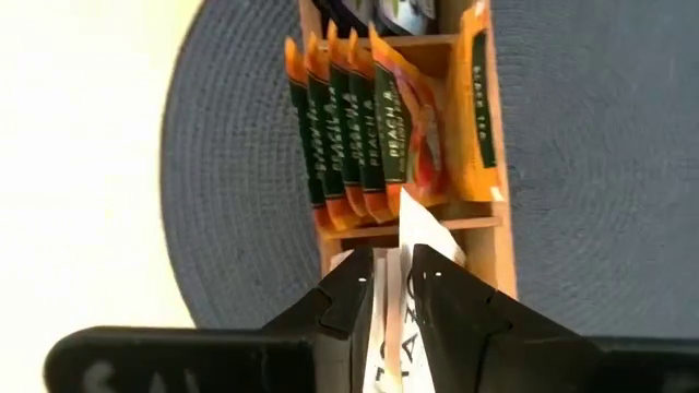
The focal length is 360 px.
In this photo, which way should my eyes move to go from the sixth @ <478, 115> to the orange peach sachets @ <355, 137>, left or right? left
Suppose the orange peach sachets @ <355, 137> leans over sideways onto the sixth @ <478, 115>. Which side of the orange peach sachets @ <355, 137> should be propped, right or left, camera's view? right
